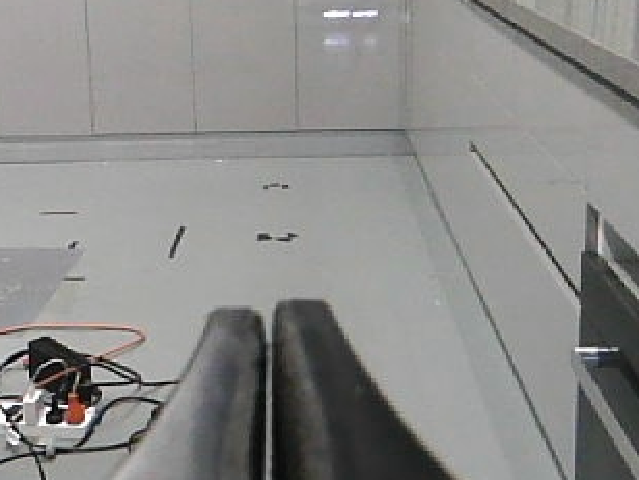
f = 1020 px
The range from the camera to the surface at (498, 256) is 2.22 m.
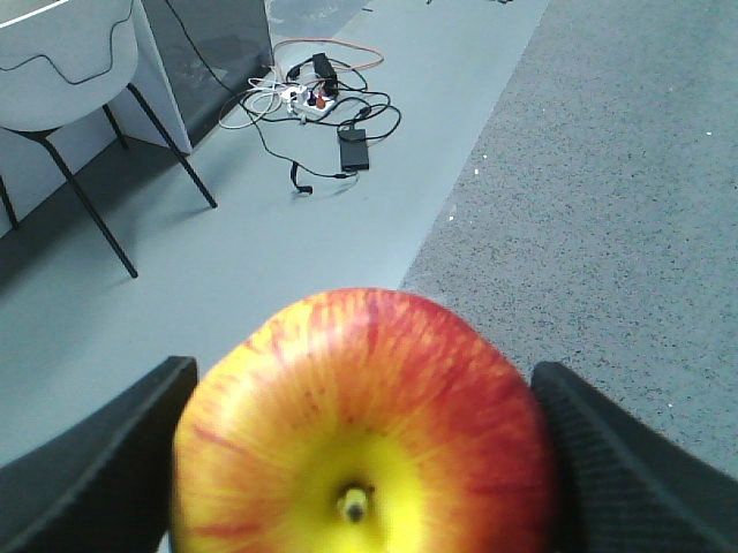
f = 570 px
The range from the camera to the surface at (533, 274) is 0.60 m.
